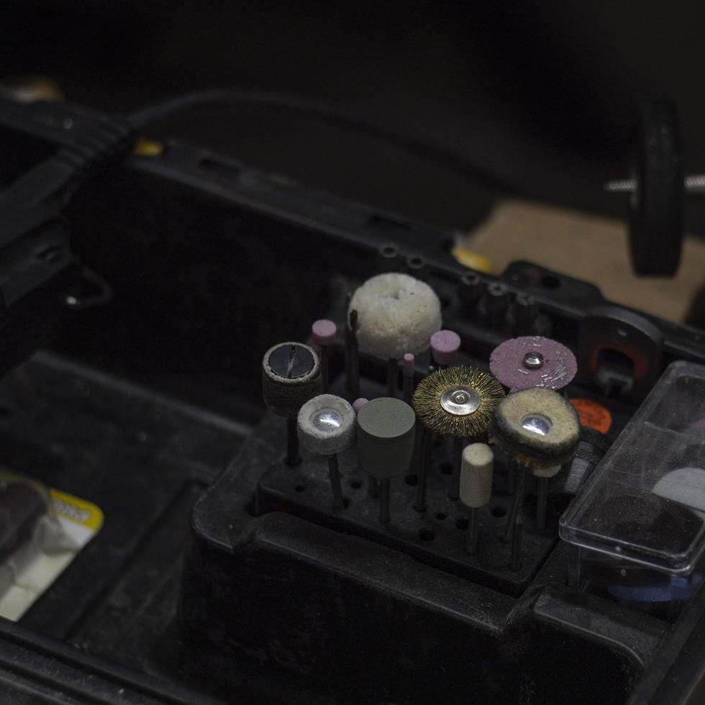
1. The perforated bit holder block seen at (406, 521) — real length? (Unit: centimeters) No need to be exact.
9 centimeters
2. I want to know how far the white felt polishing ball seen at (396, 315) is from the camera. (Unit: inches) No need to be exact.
21 inches
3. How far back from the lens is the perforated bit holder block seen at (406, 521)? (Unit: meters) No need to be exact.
0.53 meters
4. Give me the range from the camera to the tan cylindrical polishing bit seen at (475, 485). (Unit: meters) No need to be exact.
0.50 meters
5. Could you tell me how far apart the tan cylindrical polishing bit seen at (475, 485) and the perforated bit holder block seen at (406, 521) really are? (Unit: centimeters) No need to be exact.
4 centimeters
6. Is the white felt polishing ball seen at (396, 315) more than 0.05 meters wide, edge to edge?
nope
